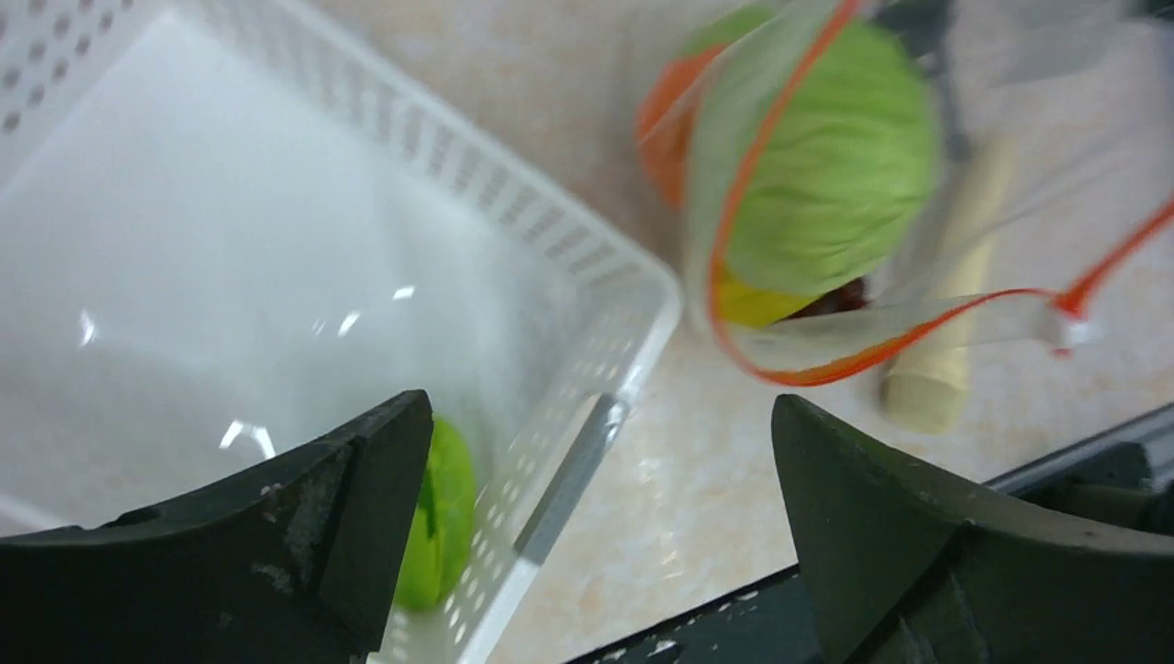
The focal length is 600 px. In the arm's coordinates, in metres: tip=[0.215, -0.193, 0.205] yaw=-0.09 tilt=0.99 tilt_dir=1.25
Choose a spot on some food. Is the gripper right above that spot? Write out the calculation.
Food: pixel (438, 549)
Spot straight below the gripper: (482, 394)
Offset right in the picture ≈ -0.027 m
Offset up in the picture ≈ -0.070 m
Picture right, in the arm's axes = (cos(yaw), sin(yaw)) = (cos(-0.09), sin(-0.09)) = (0.996, -0.090)
Picture up, in the arm's axes = (-sin(yaw), cos(yaw)) = (0.090, 0.996)
Move = offset right * picture right + offset up * picture up = -0.027 * (0.996, -0.090) + (-0.070) * (0.090, 0.996) = (-0.033, -0.067) m
Goal = tip + move = (0.215, -0.193) + (-0.033, -0.067) = (0.182, -0.260) m
Length of the move = sqrt((-0.033)^2 + (-0.067)^2) = 0.075 m
Lined up (within 0.02 m)? 0.075 >= 0.02, so no
